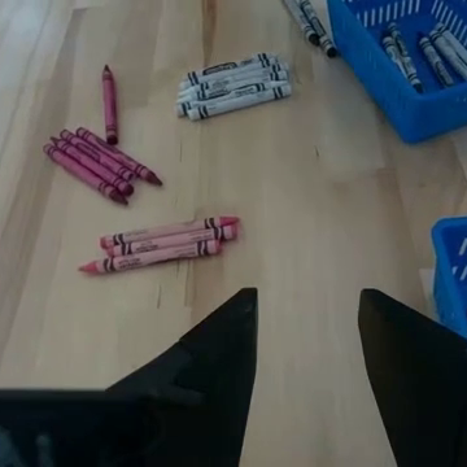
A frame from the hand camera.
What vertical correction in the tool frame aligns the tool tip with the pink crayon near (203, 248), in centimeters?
Shift 4.2 centimeters down.
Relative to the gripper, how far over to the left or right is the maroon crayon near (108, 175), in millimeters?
130 millimeters to the left, more or less.
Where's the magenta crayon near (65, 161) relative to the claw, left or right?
Left, that's it.
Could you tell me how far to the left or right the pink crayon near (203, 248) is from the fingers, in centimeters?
Should be 5.5 centimeters to the left.
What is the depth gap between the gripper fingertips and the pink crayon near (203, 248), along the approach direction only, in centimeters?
It's 15.1 centimeters.
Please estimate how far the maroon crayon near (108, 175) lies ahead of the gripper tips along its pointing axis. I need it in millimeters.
201 millimeters more.
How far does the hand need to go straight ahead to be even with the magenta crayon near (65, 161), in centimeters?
The magenta crayon near (65, 161) is 21.6 centimeters ahead.
